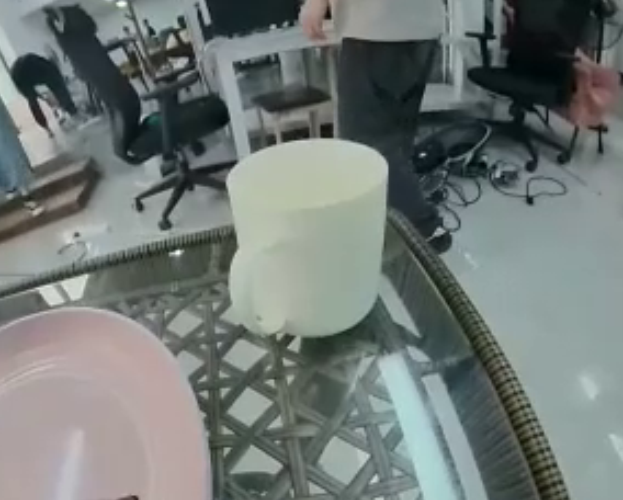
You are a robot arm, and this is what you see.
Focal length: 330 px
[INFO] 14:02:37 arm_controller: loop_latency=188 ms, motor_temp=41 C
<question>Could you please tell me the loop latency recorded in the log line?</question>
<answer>The recorded loop latency is 188 ms.</answer>
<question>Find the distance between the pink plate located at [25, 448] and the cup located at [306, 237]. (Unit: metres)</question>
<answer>0.17 metres</answer>
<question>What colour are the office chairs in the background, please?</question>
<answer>The office chairs are black.</answer>
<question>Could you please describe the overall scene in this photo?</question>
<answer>A mug and part of a plate sit on a glass-topped table with a woven lattice beneath the glass. Behind it is a room with office chairs, a desk and cables on a shiny floor. A person stands just beyond the table, and other people are partly visible in the background.</answer>
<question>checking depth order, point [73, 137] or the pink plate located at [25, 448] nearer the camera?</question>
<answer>the pink plate located at [25, 448]</answer>
